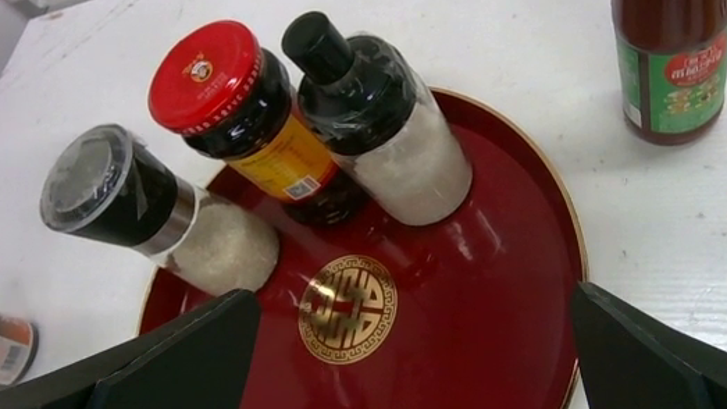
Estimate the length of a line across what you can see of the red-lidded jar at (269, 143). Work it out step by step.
Real size ≈ 14.1 cm
Endpoints: (173, 47), (345, 219)
Size in the image = √((345 - 173)² + (219 - 47)²) = 243 px
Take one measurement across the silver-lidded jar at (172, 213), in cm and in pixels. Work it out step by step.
Real size ≈ 13.9 cm
Endpoints: (55, 165), (277, 256)
Size in the image = √((277 - 55)² + (256 - 165)²) = 240 px
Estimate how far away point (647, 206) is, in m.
0.300
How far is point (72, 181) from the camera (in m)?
0.277
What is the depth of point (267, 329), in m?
0.360
